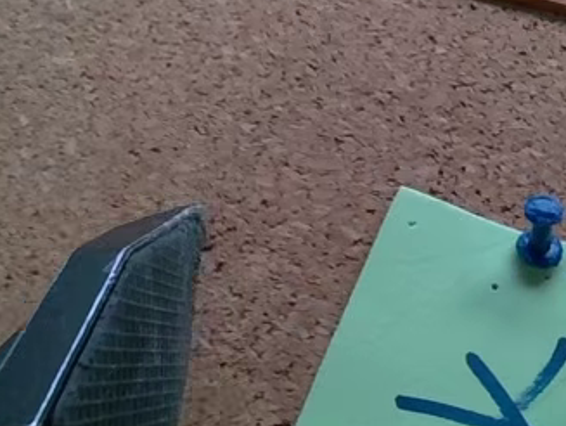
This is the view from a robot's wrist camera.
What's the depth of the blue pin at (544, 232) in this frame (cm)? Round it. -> 10 centimetres.
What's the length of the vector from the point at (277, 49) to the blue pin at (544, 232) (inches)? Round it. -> 3 inches.
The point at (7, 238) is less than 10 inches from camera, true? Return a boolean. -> True
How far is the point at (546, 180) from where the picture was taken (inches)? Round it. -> 5 inches.
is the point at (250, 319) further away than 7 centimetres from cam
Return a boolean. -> True
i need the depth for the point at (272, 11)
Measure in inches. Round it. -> 6 inches.
